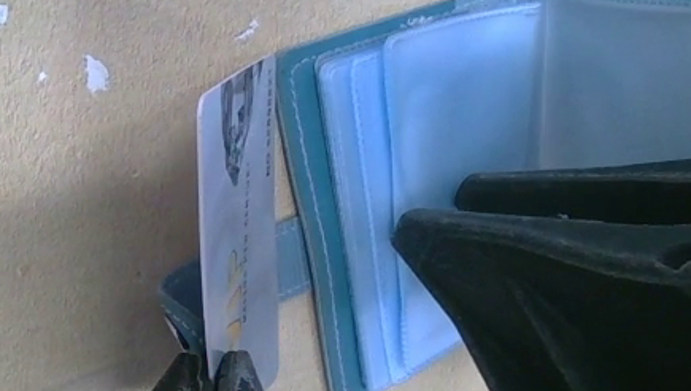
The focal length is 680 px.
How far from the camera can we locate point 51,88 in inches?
5.15

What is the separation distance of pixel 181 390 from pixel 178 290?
0.151 ft

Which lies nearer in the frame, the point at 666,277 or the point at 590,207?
the point at 666,277

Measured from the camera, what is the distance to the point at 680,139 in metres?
0.179

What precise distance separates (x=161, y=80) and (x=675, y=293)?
107mm

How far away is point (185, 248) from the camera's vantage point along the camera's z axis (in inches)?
6.16

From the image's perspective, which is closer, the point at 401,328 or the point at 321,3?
the point at 321,3

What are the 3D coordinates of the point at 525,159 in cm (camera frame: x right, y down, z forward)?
(5.0, -1.0, 20.5)

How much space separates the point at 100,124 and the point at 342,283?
75 mm

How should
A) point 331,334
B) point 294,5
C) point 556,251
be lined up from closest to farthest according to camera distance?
point 556,251 → point 294,5 → point 331,334

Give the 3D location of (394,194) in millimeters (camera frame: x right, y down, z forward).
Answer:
(12, 0, 181)

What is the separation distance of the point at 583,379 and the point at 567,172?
5.1 centimetres

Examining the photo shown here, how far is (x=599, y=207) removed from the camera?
6.41 inches

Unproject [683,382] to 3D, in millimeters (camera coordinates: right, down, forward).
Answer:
(61, 34, 130)

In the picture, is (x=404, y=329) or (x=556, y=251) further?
(x=404, y=329)

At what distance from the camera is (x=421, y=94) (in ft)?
0.590

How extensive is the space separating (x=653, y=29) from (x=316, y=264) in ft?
0.327

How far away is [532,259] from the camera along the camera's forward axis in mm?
146

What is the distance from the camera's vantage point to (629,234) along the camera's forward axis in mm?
131

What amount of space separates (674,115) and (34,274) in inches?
6.07

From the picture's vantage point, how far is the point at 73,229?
0.139m

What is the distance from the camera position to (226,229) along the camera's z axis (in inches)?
5.19

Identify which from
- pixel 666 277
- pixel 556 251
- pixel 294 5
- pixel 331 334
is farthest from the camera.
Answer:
pixel 331 334
